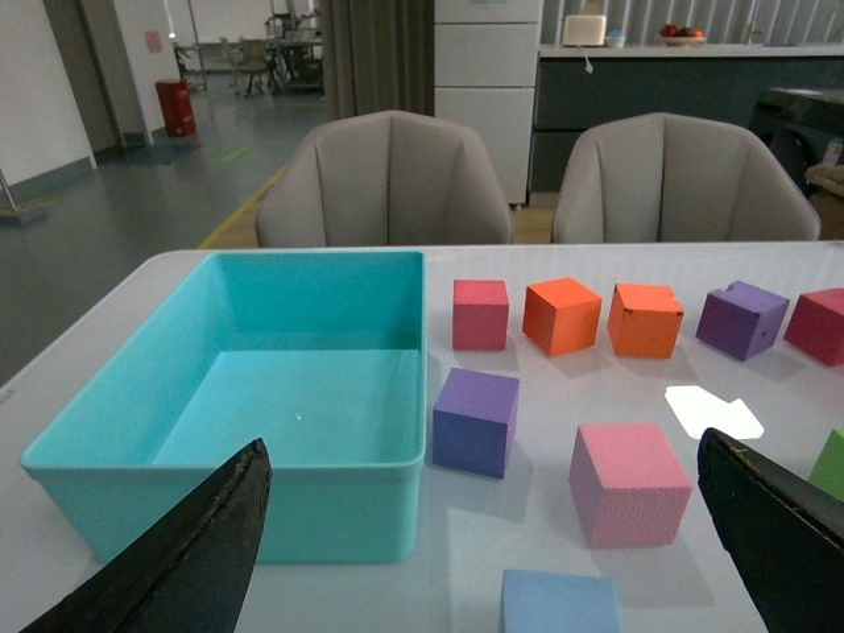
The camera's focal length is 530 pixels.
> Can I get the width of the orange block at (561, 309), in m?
0.077 meters.
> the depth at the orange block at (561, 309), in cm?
54.0 centimeters.
